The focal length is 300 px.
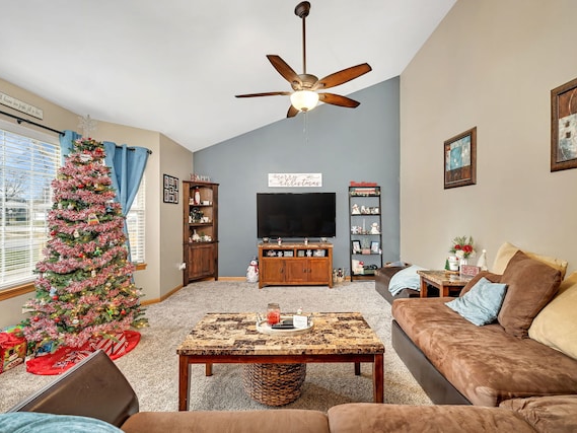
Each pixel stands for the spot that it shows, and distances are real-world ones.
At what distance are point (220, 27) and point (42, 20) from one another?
1312mm

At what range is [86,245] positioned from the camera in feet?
8.95

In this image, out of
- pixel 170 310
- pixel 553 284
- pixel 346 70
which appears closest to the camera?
pixel 553 284

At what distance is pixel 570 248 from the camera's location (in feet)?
6.73

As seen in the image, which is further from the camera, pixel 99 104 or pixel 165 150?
pixel 165 150

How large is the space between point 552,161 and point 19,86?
4739 mm

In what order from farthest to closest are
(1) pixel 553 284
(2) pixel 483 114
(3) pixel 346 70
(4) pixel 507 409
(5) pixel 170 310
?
(5) pixel 170 310 > (2) pixel 483 114 > (3) pixel 346 70 > (1) pixel 553 284 > (4) pixel 507 409

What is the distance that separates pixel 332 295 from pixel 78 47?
13.7ft

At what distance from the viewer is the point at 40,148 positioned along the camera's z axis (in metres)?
3.31

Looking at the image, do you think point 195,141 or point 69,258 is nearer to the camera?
point 69,258

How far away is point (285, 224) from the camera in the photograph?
5630mm

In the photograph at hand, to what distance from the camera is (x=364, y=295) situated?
15.1ft

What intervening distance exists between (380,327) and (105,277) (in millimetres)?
2825

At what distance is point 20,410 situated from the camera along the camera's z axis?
3.00ft

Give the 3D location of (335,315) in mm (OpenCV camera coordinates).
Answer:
(373, 786, 2330)

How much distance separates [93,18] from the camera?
229 centimetres

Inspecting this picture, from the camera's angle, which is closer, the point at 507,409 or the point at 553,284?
the point at 507,409

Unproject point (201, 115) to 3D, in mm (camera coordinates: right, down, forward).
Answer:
(-1265, -1483, 4406)

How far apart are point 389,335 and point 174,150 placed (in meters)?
4.25

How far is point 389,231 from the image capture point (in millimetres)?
5634

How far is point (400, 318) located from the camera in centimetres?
245

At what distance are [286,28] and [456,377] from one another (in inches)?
130

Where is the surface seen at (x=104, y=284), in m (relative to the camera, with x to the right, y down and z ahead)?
(-1.67, 0.62, 2.80)
